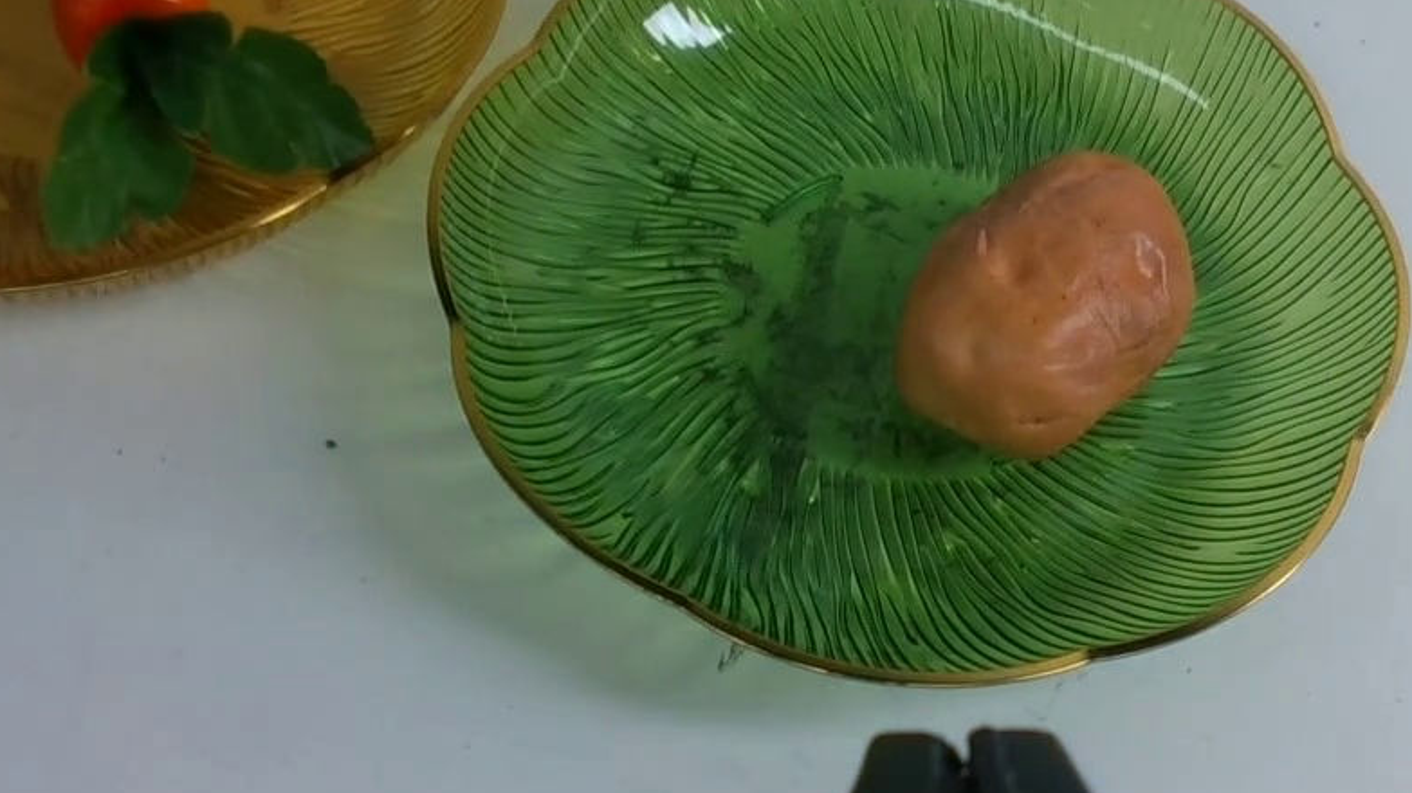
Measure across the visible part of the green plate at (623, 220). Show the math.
Actual size ≈ 24.5 cm
Edges: (479, 95), (1353, 482)
Size in pixels = √((1353 − 479)² + (482 − 95)²) = 956 px
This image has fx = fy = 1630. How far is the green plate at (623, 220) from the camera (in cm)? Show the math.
Distance from the camera = focal length × actual size ÷ size in pixels = 1630 × 24.5 ÷ 956 = 41.8 cm
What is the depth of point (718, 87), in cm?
47.8
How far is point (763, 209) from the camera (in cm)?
47.0
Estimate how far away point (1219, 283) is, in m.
0.467
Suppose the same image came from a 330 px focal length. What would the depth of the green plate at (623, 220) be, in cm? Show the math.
Distance from the camera = focal length × actual size ÷ size in pixels = 330 × 24.5 ÷ 956 = 8.5 cm
